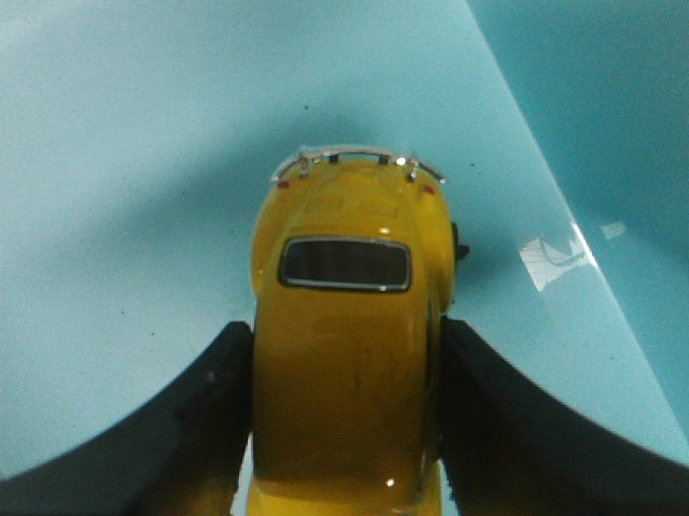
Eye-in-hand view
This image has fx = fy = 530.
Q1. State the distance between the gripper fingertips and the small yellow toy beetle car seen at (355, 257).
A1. 1.3 in

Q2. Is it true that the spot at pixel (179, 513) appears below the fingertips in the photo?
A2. yes

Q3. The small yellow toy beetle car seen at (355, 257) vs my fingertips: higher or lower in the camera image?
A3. higher

